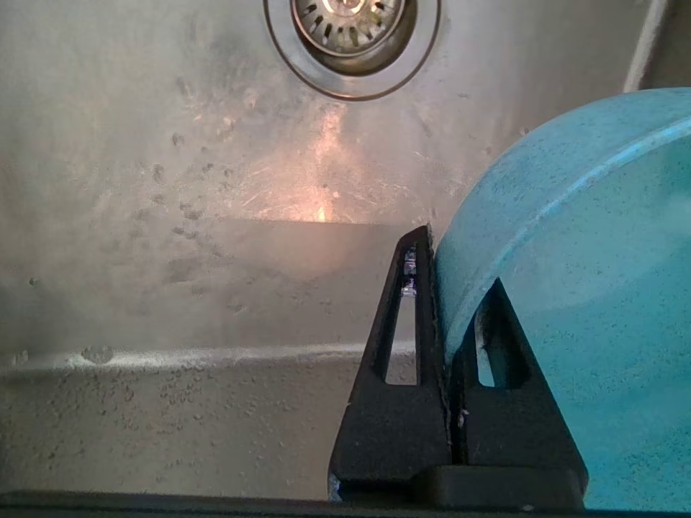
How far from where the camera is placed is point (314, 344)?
1.270ft

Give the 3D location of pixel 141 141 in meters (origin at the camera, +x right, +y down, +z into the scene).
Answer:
(-0.129, -0.075, 0.312)

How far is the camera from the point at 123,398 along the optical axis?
1.104ft

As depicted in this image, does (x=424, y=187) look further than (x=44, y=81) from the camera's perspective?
Yes

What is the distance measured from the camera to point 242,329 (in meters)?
0.372

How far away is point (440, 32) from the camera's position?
31.8 cm

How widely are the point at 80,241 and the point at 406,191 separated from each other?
0.759 ft

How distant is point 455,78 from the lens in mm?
335

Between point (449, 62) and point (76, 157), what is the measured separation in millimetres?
254

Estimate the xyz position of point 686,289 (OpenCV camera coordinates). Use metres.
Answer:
(0.123, 0.011, 0.157)

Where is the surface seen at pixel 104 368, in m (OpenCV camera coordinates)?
(-0.175, 0.080, 0.356)

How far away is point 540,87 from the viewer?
1.154 ft

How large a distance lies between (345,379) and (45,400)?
0.666ft

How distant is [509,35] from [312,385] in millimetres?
293

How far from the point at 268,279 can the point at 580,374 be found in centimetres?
24.6

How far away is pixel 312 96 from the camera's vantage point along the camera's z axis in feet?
1.051

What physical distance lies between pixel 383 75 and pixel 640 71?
21.5 centimetres

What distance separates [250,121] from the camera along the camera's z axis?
1.049 ft

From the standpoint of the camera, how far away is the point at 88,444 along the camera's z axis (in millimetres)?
305

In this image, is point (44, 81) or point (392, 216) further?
point (392, 216)
